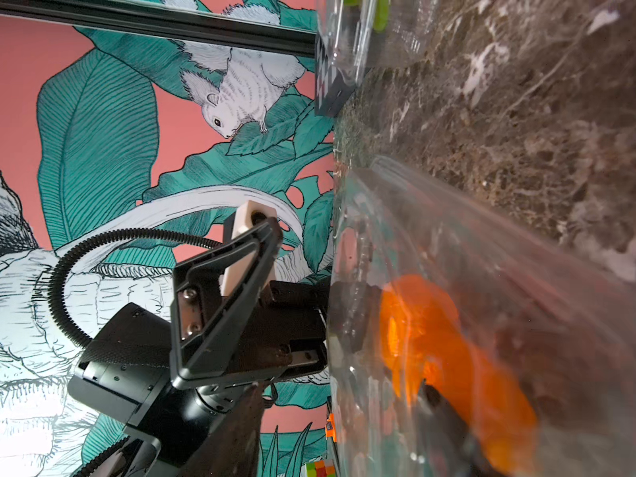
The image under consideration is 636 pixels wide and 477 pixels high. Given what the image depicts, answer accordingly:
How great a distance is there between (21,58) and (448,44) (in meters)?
0.705

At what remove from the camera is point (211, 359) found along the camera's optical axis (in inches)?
5.43

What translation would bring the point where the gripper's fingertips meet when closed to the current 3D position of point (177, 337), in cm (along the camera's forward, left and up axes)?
(4.8, 7.9, 0.5)

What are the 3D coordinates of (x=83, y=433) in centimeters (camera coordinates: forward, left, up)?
(54.8, 45.7, -35.6)

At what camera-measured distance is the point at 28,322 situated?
0.525 m

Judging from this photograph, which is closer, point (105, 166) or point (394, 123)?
point (394, 123)

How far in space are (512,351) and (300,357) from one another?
0.444 ft

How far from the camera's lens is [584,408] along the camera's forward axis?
95 millimetres

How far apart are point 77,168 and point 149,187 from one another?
0.120 metres

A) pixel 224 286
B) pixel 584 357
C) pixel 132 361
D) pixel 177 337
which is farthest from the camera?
pixel 132 361

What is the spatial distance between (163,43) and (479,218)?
642 mm

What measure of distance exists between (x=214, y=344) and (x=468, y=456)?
0.379 feet

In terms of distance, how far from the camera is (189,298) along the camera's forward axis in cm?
15.3

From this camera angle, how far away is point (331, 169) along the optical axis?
1.947 feet

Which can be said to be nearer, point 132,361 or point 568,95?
point 568,95

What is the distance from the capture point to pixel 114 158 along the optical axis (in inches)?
21.02

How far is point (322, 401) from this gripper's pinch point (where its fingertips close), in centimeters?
60.5

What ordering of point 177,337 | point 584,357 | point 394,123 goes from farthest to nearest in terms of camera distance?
point 394,123
point 177,337
point 584,357

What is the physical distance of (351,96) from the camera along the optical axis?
15.94 inches

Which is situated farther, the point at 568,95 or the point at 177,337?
the point at 177,337

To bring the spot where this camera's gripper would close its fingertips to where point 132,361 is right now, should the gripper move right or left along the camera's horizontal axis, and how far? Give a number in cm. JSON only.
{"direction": "left", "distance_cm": 13.7}

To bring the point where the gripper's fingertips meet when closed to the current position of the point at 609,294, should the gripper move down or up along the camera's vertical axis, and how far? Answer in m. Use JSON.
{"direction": "up", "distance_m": 0.034}

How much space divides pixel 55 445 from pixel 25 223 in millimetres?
399

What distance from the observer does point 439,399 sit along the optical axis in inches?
5.48

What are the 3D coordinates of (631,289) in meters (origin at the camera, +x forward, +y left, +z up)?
(0.082, -0.106, -0.016)

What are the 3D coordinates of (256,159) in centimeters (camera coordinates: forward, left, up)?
(57.0, 12.6, 15.3)

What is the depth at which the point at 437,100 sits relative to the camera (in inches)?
7.52
